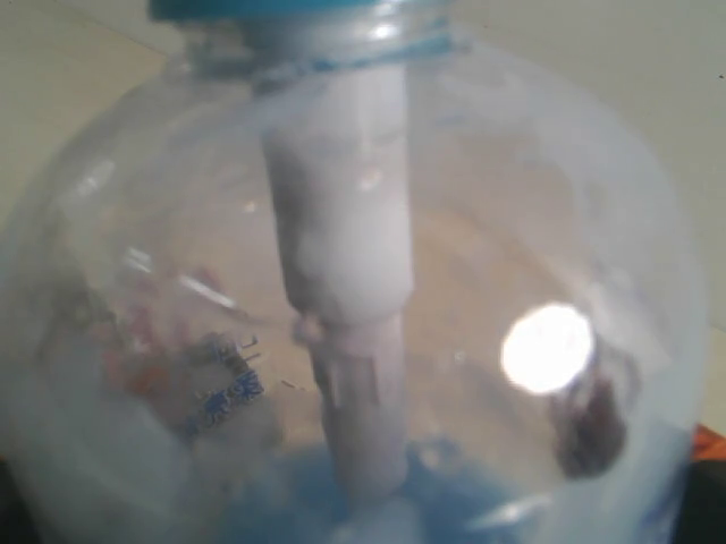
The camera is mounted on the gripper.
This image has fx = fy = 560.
Input: How far back from the lens is pixel <565, 32> in centimeters? Number only.
Output: 41.2
Input: How distant is pixel <722, 133> from pixel <565, 32> in centimeters? Number only.
Output: 12.8
Input: How long would a straight line from pixel <626, 71> to pixel <665, 160> be in centimeters? Number only.
Output: 6.9
